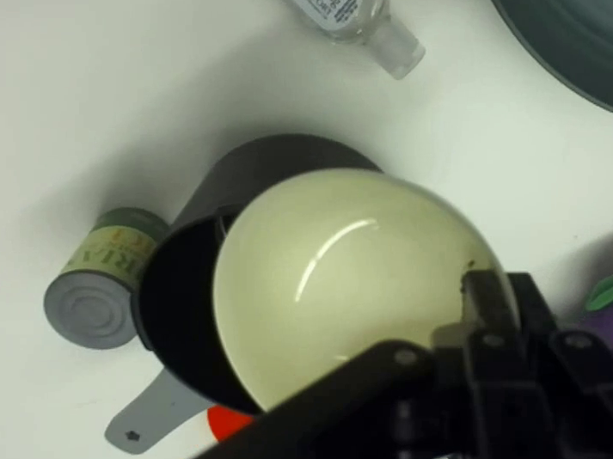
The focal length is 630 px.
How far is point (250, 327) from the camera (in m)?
0.170
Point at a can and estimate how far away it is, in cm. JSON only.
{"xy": [92, 288], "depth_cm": 27.5}
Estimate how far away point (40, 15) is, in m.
0.278
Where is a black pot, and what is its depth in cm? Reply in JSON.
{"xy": [173, 302], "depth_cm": 27.5}
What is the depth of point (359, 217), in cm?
16.5
